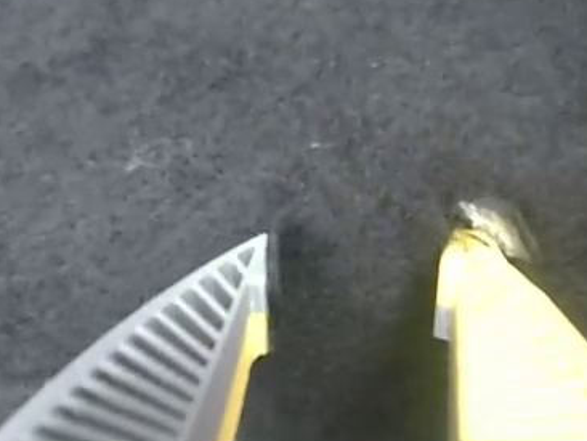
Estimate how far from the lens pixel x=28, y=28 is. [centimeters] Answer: About 10.9 cm
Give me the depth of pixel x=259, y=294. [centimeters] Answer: About 10.9 cm
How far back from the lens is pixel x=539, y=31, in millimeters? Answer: About 109 mm
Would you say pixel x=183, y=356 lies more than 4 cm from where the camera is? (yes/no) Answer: Yes
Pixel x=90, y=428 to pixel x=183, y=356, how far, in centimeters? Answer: About 1.5 cm
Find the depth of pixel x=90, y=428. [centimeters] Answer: About 8.5 cm
